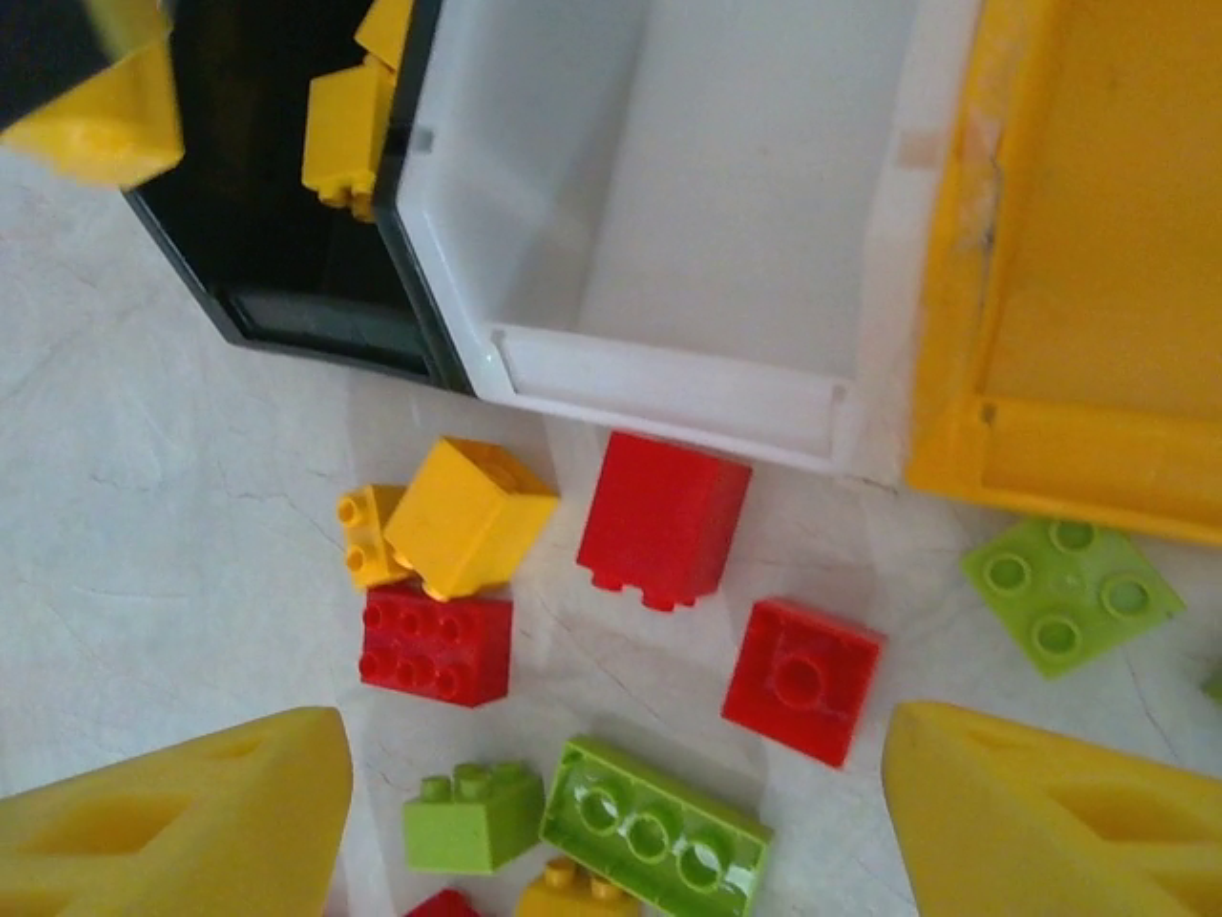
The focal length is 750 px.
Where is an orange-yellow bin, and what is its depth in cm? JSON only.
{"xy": [1089, 251], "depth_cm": 17.9}
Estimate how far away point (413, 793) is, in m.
0.262
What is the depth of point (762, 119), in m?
0.222
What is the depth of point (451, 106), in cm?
17.8
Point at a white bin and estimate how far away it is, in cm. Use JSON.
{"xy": [726, 191], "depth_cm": 22.5}
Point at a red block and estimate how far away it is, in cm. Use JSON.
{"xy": [663, 518], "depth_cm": 19.4}
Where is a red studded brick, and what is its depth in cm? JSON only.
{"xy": [436, 644], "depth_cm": 23.9}
